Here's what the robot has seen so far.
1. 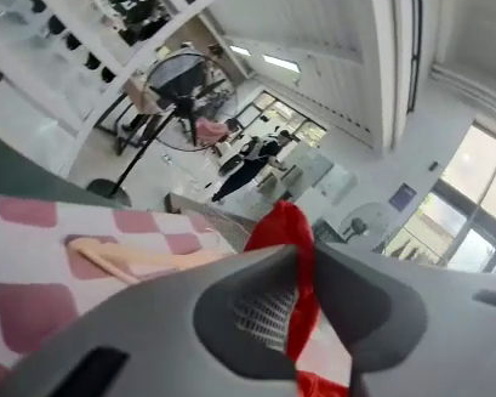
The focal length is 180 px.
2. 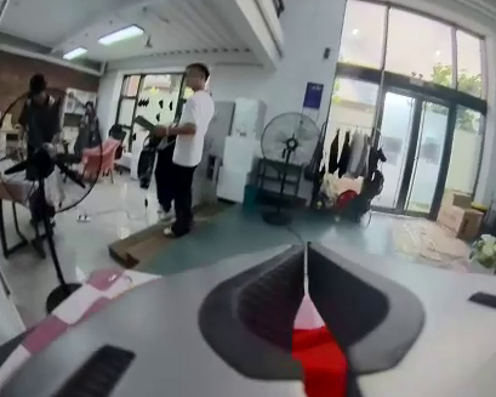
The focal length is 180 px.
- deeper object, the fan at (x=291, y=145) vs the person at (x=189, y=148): The fan.
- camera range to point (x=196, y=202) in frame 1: 2.53 meters.
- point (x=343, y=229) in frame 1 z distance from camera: 2.35 meters.
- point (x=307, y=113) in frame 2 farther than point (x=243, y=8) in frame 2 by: 1.39 meters.
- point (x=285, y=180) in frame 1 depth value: 3.34 meters.
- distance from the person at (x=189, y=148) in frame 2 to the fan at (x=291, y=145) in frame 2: 1.20 meters.
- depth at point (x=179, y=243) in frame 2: 1.90 meters.
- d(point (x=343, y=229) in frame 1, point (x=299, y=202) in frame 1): 0.88 meters.
